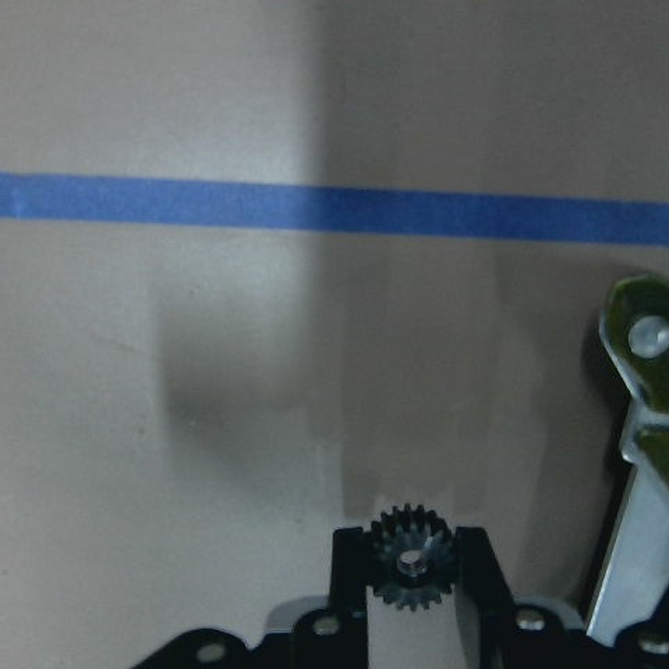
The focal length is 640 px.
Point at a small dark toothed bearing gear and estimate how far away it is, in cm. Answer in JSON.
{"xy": [413, 542], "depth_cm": 14.7}
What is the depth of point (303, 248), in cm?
14.3
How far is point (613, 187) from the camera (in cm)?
14.2
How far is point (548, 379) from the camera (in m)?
0.156
